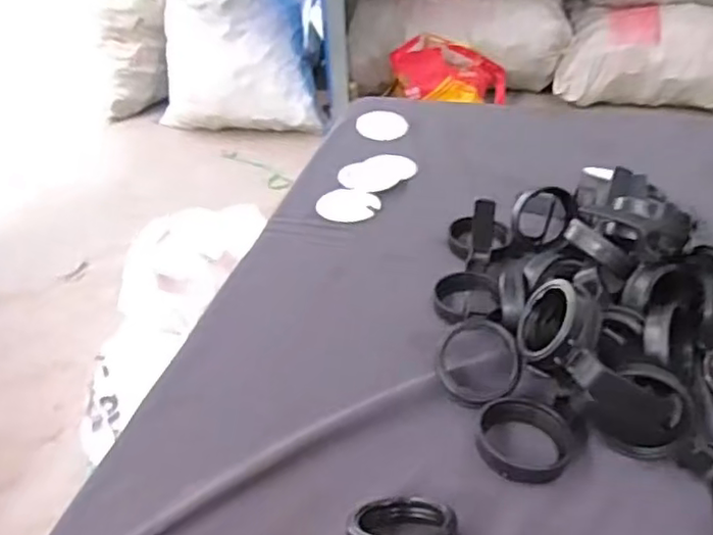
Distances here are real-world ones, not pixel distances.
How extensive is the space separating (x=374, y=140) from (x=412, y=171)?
12.1 centimetres

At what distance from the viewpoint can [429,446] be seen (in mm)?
486

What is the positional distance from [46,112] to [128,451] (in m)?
1.881

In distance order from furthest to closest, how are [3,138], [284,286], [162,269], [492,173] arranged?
[3,138] > [162,269] > [492,173] > [284,286]

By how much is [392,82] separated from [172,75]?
0.767 meters

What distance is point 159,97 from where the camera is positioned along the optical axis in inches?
91.55

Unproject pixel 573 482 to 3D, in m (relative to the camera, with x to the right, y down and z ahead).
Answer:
(0.157, 0.155, 0.460)

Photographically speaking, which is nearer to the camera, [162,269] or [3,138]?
[162,269]

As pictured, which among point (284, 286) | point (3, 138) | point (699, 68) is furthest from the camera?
point (699, 68)

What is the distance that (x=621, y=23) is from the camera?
210.7cm

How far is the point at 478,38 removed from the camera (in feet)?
7.440

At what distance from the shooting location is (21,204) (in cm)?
168.7

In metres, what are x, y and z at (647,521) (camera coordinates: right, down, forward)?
(0.198, 0.172, 0.431)

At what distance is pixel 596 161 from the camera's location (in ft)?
2.776

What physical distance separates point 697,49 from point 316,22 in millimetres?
1324

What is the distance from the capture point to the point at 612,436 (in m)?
0.465

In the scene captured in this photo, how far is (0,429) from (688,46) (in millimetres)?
2095

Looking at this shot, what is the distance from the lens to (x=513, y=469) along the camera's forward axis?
470 mm

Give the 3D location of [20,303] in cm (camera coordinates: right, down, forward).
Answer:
(-74.5, 8.1, 148.4)

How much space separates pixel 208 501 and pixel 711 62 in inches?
81.70

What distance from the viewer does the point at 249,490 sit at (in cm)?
47.5

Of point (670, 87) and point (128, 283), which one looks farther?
point (670, 87)
